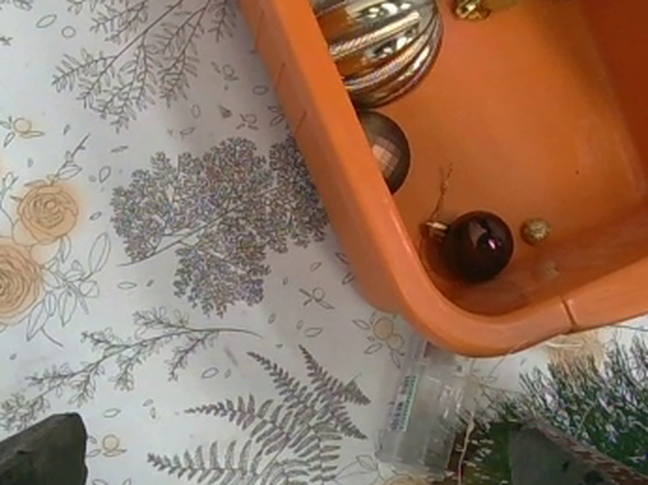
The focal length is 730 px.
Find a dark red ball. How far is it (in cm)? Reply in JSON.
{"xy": [476, 244], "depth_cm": 38.6}
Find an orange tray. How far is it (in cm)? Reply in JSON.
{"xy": [647, 113], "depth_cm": 44.9}
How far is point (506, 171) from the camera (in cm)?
43.4
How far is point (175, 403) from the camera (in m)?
0.360
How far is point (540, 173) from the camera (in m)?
0.442
